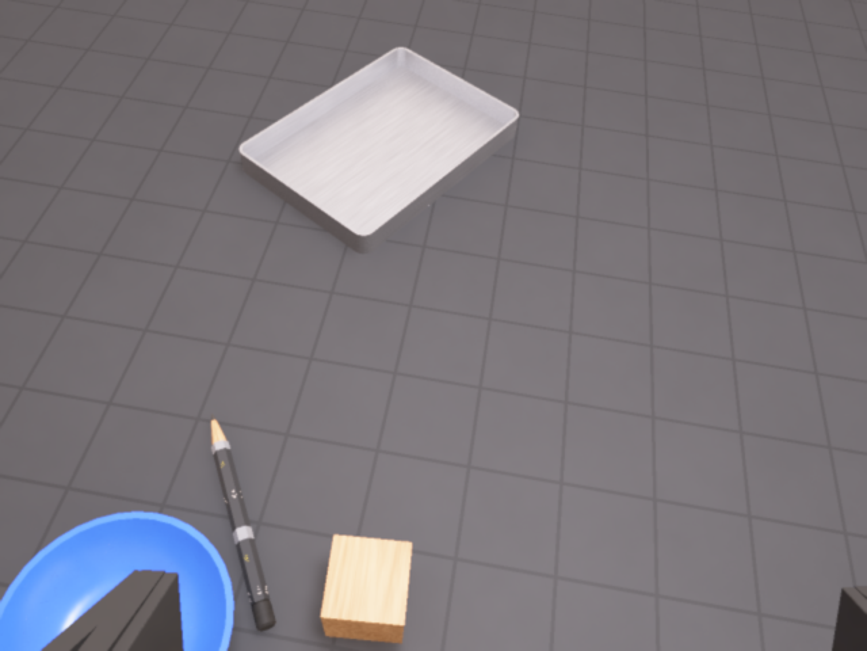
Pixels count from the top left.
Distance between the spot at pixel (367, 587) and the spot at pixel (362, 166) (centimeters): 30.4
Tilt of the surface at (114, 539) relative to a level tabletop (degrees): 55
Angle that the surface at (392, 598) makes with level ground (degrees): 0
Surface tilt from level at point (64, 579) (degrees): 48
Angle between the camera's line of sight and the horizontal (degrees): 54
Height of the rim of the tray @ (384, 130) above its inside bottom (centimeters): 1.6
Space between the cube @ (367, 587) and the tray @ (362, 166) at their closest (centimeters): 19.8
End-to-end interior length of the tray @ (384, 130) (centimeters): 16.7
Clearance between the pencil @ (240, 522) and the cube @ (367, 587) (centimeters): 2.3
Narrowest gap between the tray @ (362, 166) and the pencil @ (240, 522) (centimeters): 14.2
